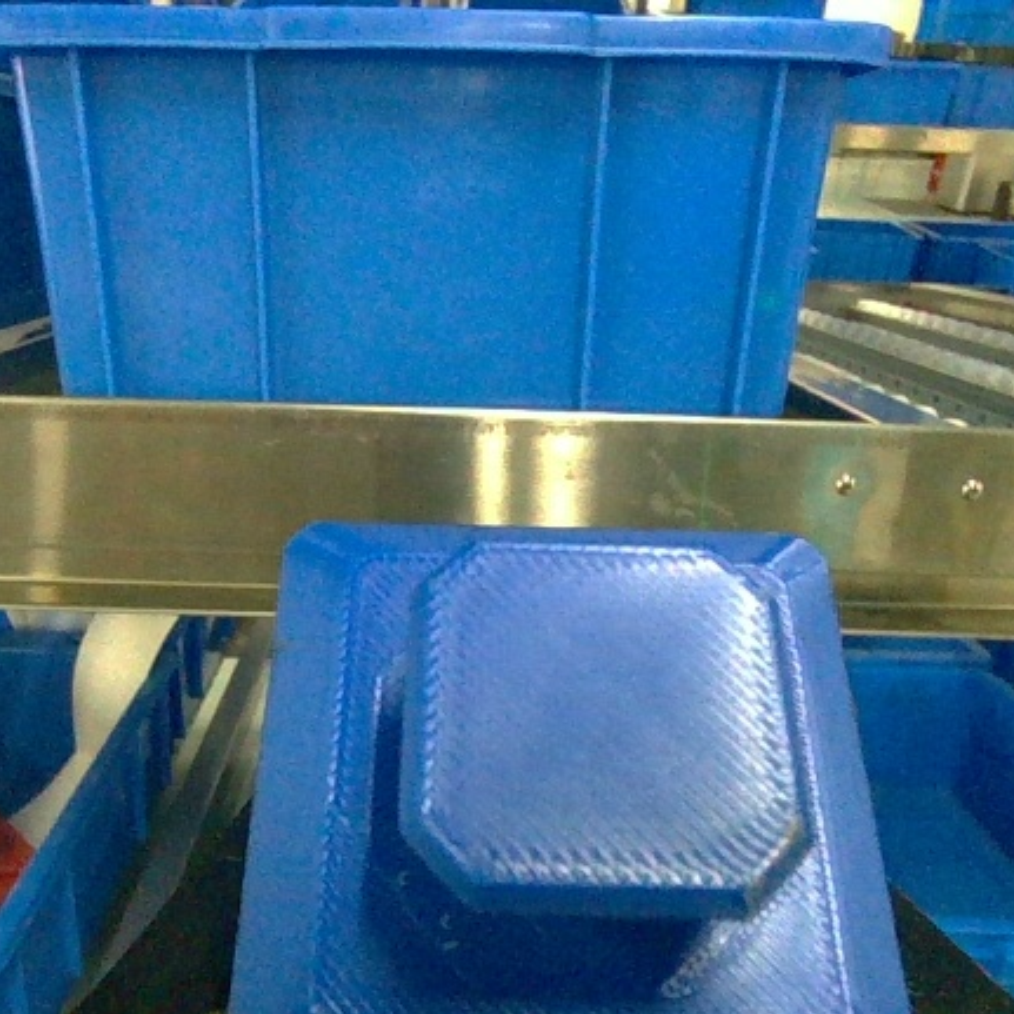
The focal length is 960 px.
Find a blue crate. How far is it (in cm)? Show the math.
Position in the image: (363, 205)
Edges: (38, 196), (812, 218)
Apparent size = √((812 − 38)² + (218 − 196)²) = 774 px
Physical size ≈ 30.2 cm
Depth = focal length × physical size ÷ apparent size = 960 × 30.2 ÷ 774 = 37.5 cm
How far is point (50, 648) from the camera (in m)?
1.043
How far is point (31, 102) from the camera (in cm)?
35.3
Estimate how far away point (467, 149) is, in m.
0.358
